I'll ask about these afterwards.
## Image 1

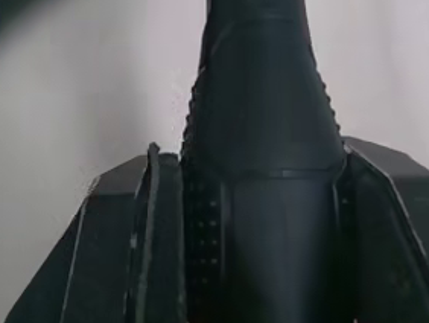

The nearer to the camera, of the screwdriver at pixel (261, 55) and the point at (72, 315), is the point at (72, 315).
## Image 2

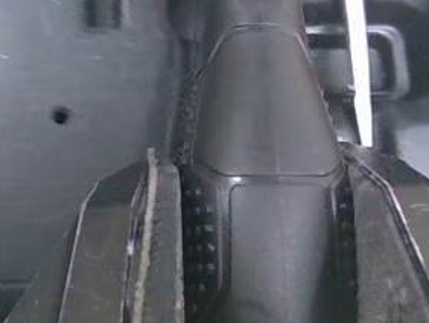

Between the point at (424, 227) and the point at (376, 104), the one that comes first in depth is the point at (424, 227).
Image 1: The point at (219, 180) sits 80 mm from the camera.
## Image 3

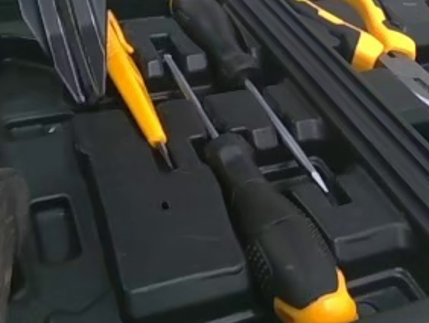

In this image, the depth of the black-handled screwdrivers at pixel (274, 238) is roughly 198 mm.
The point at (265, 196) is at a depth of 214 mm.
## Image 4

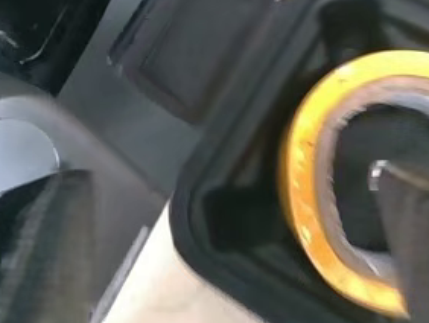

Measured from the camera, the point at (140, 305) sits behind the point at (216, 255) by 32 mm.
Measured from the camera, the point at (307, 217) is 122 mm away.
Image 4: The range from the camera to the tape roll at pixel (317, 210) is 123 mm.
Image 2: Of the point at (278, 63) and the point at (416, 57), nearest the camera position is the point at (278, 63).
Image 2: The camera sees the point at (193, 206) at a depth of 84 mm.
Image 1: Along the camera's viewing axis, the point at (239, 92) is 84 mm out.
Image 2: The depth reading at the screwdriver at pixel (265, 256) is 81 mm.
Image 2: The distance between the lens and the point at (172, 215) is 76 mm.
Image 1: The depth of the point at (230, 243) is 78 mm.
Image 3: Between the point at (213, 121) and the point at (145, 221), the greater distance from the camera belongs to the point at (213, 121).
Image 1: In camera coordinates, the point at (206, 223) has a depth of 81 mm.
